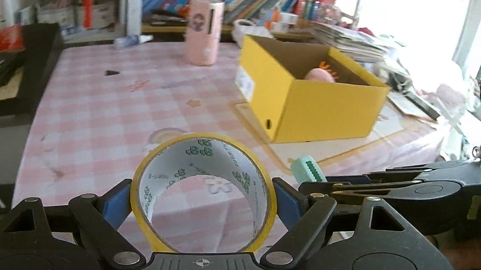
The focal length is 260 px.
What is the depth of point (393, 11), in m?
1.406
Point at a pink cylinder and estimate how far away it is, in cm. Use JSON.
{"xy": [203, 30], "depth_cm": 59.1}
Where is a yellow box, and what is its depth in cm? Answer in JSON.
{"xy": [292, 108], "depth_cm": 37.7}
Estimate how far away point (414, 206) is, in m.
0.097
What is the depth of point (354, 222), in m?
0.080
